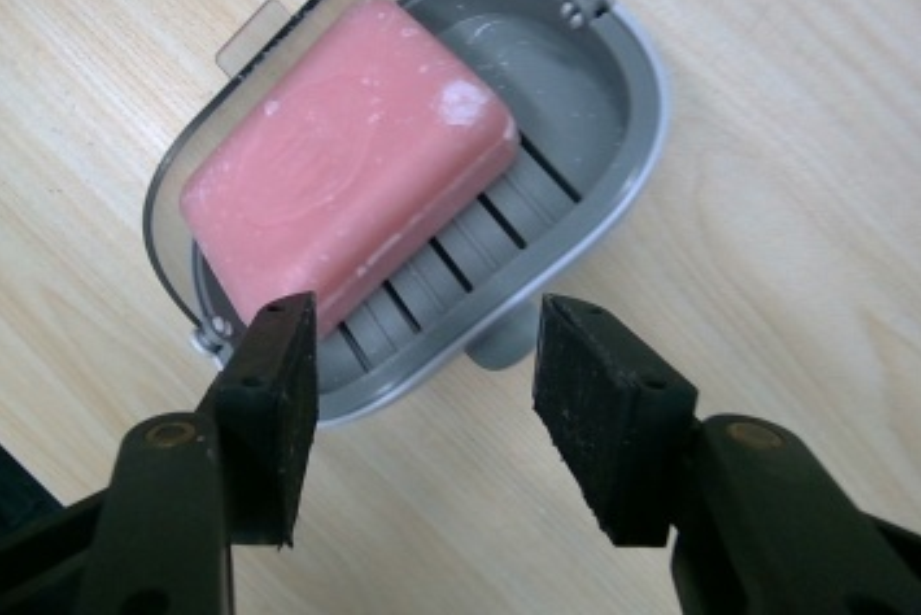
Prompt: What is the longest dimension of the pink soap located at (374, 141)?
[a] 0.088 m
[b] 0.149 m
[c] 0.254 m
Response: [a]

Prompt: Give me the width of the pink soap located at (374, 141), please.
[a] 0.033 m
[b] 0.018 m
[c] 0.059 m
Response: [c]

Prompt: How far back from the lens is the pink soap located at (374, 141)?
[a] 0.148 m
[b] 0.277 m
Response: [a]

